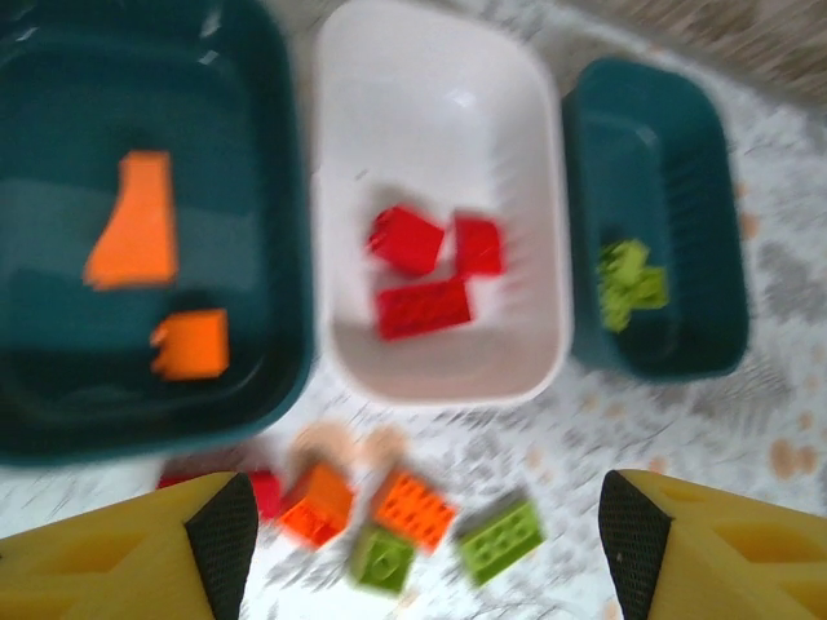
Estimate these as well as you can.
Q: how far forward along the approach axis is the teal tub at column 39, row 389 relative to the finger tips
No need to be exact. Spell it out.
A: fourteen centimetres
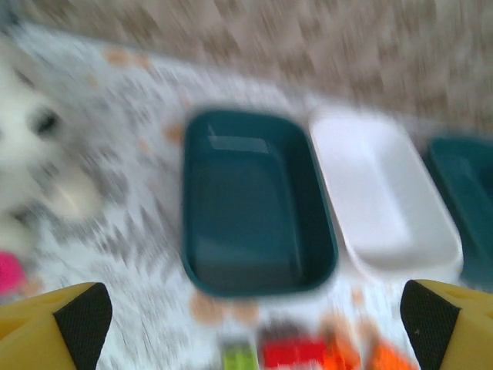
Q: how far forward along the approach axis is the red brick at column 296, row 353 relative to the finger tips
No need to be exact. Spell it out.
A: twelve centimetres
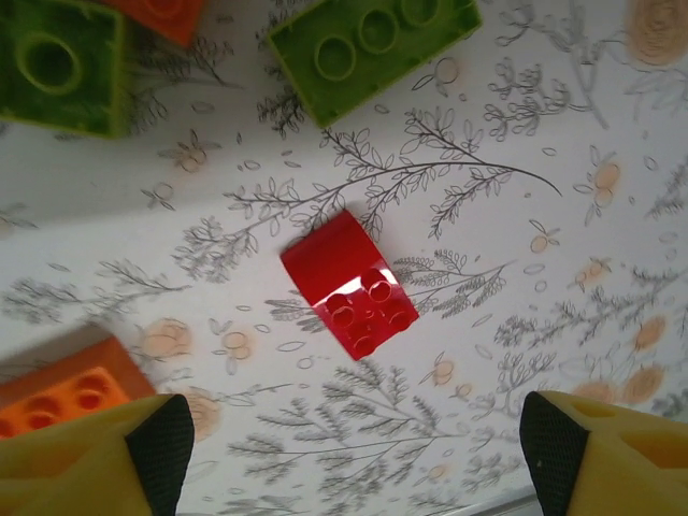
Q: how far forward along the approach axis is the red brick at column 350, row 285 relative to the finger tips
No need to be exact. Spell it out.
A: six centimetres
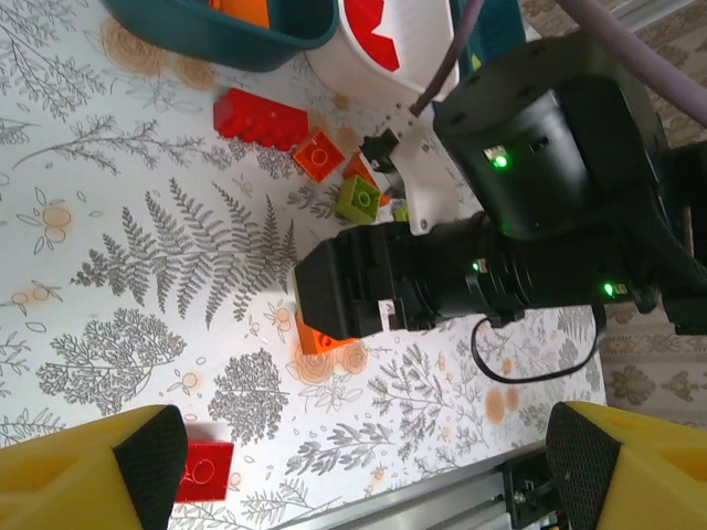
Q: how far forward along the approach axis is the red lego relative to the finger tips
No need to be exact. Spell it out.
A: ten centimetres
